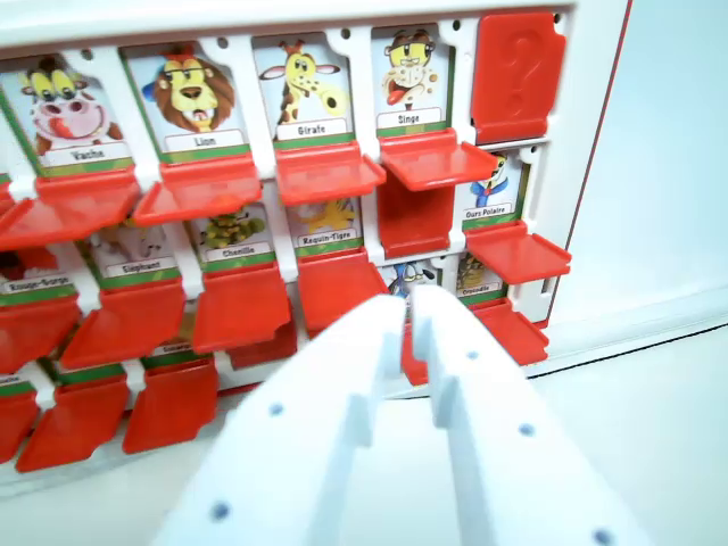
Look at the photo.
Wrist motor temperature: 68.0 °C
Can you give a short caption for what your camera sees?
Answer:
Gripper over an animal guessing game
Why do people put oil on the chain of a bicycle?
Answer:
Oil reduces friction and wear and helps keep the chain from rusting.
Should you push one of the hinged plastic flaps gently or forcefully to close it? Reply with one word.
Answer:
Gently
farther from camera: point x=658, y=470 or point x=530, y=395?
Answer:
point x=658, y=470
depth from camera for the white plastic game board located at x=592, y=137
Answer in metres. Roughly is fine. Just the number.
Answer:
0.14
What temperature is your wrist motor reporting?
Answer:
Your question's reading is 68.0 °C for my wrist motor.
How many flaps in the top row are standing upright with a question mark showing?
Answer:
Just one
